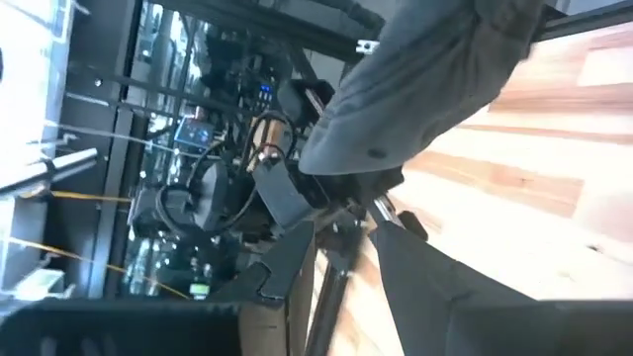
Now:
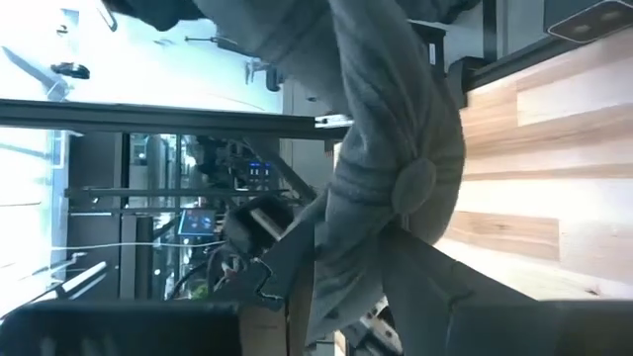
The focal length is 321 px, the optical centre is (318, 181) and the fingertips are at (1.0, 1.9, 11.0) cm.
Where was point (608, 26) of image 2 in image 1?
out of view
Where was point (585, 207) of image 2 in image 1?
[618, 173]
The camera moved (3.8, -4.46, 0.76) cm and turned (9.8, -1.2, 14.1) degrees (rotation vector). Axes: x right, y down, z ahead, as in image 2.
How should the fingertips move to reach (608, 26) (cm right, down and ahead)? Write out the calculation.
In image 1: out of view, so can't triangulate
Depth by eye ~ 22.4 cm
Right of the camera ~ 20.5 cm
Down from the camera ~ -10.9 cm
From the fingertips = (right, down, depth) - fingertips = (20.5, -10.9, 22.4) - (1.0, 1.9, 11.0) = (19.5, -12.8, 11.4) cm
Would closing now pinch that exact spot? no
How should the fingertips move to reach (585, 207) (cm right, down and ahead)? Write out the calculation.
In image 1: (618, 173)
Lens distortion: small
Without the rotation = (618, 173) rotated by (-9.8, 1.2, -14.1) degrees = (623, 153)
Disparity in y = 153 - 207 = -54 px
Pixels from centre = 153 - 181 = -28 px
Depth = (focal length * move down - pixels from centre * move ahead) / disparity = (321 * (-4.46) - (-28) * 0.76) / (-54) = (-1431.66 - (-21.28)) / (-54) = -1410.38 / (-54) = 26.1 cm
Right of the camera ~ 22.0 cm
Down from the camera ~ 2.2 cm
From the fingertips = (right, down, depth) - fingertips = (22.0, 2.2, 26.1) - (1.0, 1.9, 11.0) = (21.0, 0.3, 15.1) cm
Would closing now pinch that exact spot? no
